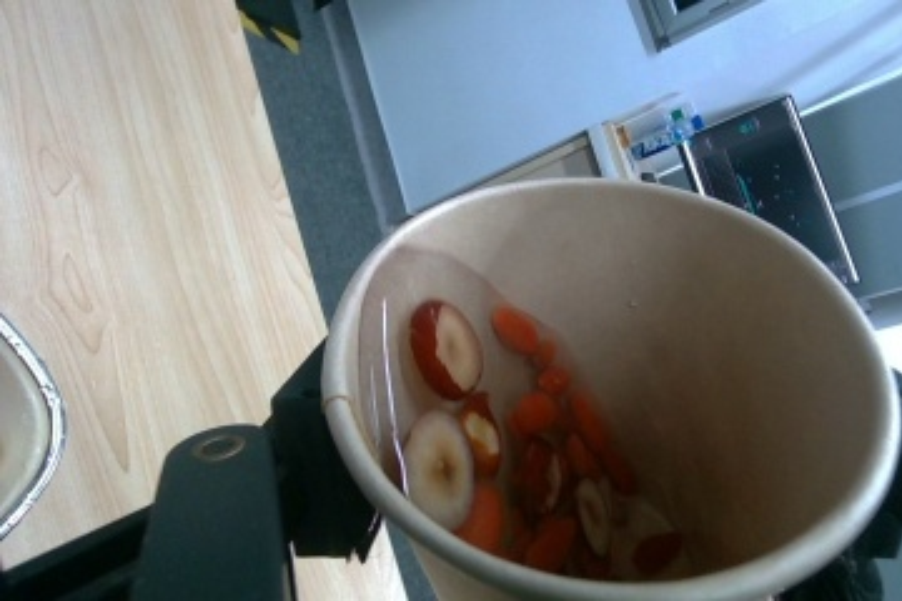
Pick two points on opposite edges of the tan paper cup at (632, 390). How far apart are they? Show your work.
Physical span ≈ 7.2 cm
Endpoints: (324, 390), (893, 390)
Span in pixels = 893 - 324 = 569 px
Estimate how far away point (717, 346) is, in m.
0.104
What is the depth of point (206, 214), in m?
0.417
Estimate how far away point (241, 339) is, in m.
0.410
